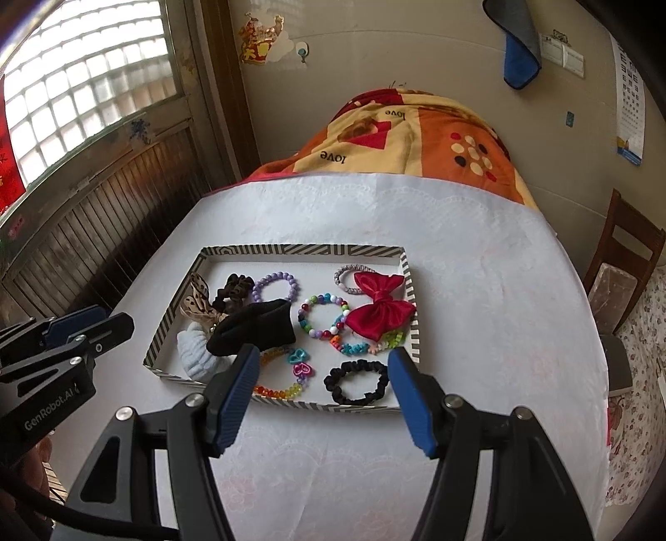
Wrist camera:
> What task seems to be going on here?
The gripper seems to be picking up or sorting hair accessories and bracelets in a tray.
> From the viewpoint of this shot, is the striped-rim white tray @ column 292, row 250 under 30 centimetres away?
nope
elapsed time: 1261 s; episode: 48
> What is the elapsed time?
1261 s
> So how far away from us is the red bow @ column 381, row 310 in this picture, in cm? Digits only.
30.3
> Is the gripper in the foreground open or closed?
Open
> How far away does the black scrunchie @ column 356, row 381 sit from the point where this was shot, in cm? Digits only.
26.6
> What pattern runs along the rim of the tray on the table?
Dark and light stripes
